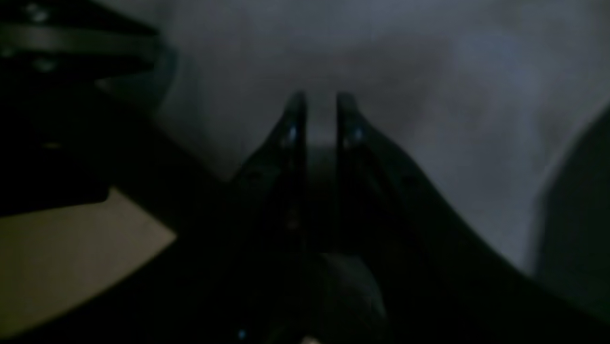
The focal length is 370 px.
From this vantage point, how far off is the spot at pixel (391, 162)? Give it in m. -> 0.080
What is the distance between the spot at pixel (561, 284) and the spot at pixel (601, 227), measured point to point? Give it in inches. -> 1.0
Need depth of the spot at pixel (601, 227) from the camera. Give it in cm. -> 13.1
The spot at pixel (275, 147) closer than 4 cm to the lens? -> No
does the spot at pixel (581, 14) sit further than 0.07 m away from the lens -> Yes
